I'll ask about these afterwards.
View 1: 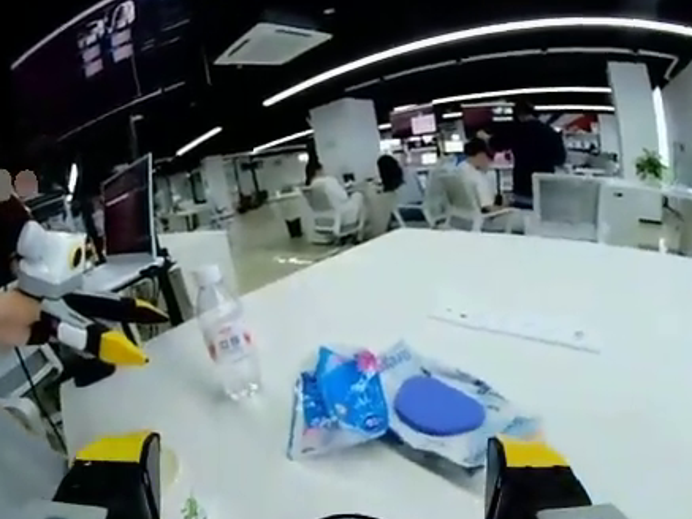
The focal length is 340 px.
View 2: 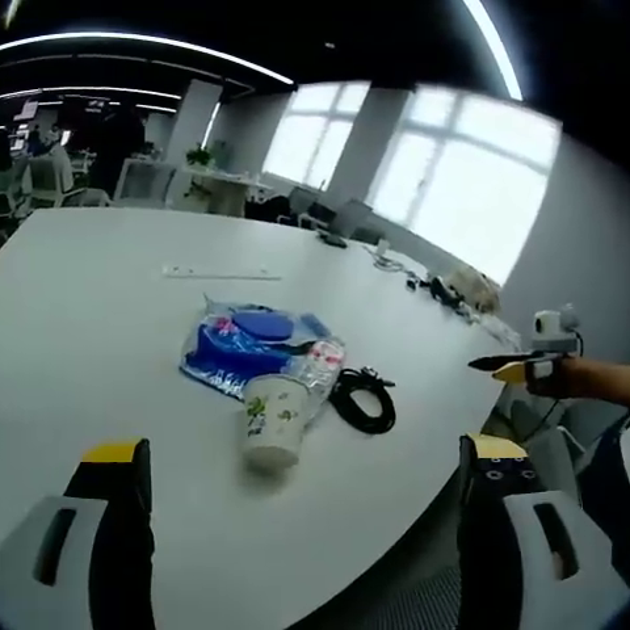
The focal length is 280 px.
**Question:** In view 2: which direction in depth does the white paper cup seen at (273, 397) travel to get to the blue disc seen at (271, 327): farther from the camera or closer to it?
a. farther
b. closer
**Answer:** a

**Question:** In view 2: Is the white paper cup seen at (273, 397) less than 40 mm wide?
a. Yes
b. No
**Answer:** b

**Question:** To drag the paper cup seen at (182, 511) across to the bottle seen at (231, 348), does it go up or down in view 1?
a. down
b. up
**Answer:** b

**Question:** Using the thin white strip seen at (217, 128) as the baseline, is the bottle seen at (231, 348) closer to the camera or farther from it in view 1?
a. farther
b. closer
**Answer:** b

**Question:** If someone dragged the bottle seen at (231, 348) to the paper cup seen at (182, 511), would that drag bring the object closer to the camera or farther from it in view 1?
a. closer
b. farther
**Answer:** a

